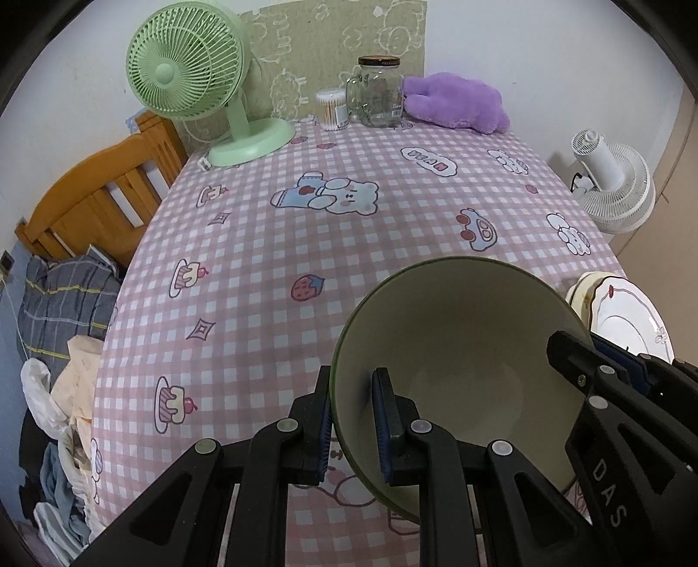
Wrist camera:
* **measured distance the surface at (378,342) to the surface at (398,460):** 62 mm
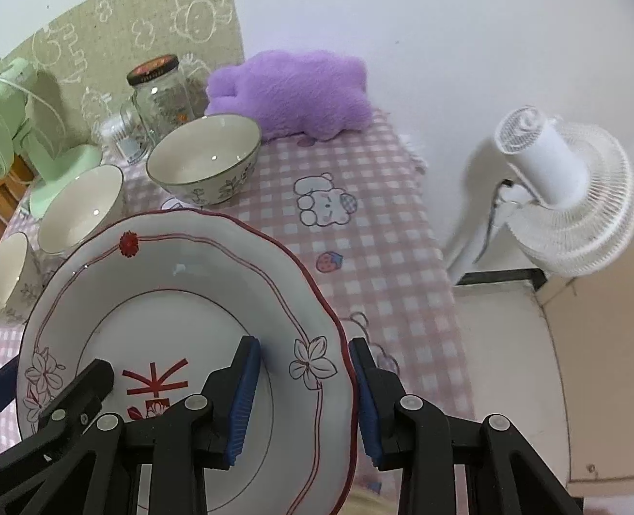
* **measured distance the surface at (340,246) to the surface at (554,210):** 376 mm
